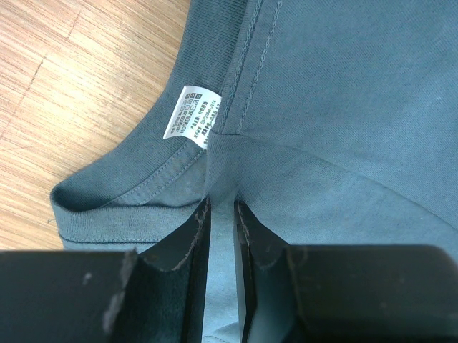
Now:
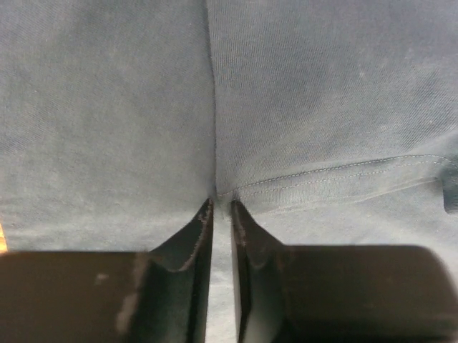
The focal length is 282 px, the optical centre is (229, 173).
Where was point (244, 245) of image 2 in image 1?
on the gripper
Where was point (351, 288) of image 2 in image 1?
on the gripper
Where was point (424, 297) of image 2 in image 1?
on the gripper
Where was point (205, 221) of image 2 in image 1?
on the gripper
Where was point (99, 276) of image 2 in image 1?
on the gripper
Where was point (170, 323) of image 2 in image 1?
on the gripper
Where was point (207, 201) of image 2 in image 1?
on the gripper
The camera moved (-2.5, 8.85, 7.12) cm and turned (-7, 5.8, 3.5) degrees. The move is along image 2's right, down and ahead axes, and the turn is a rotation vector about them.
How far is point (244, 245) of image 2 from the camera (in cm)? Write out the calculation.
Same point in image 1: it moves with the camera, so can't triangulate
Estimated depth ≈ 8.7 cm
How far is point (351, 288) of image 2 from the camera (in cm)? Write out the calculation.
Same point in image 1: it moves with the camera, so can't triangulate
Estimated depth ≈ 3.1 cm
